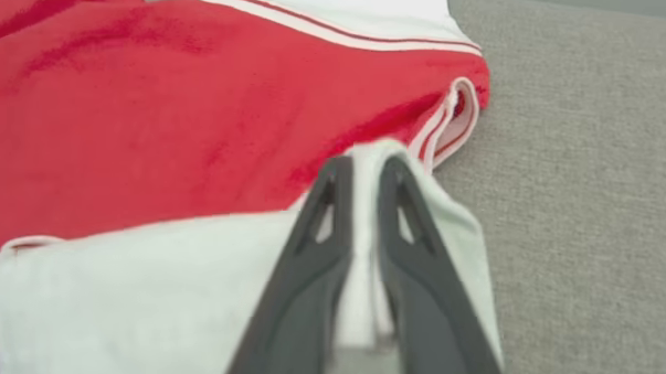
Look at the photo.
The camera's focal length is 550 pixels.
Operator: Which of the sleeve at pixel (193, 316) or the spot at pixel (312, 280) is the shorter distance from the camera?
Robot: spot at pixel (312, 280)
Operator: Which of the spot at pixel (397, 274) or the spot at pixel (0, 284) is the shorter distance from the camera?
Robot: spot at pixel (397, 274)
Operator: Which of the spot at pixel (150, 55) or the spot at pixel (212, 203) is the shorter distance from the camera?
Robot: spot at pixel (212, 203)
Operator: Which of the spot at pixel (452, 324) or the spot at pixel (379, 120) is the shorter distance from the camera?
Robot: spot at pixel (452, 324)
